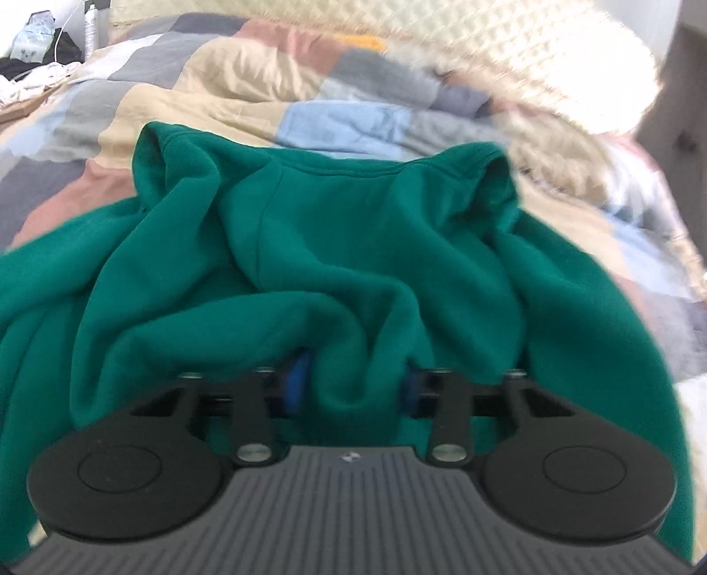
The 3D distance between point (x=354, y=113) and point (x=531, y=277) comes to 35.3 centimetres.
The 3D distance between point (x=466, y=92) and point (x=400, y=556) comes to 62.2 centimetres.
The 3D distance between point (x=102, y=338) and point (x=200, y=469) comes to 11.9 centimetres.
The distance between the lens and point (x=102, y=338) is 12.6 centimetres.
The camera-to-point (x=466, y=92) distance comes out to 49.7 centimetres.
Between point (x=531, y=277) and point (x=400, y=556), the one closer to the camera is point (x=400, y=556).
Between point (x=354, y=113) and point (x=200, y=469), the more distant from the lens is point (x=354, y=113).
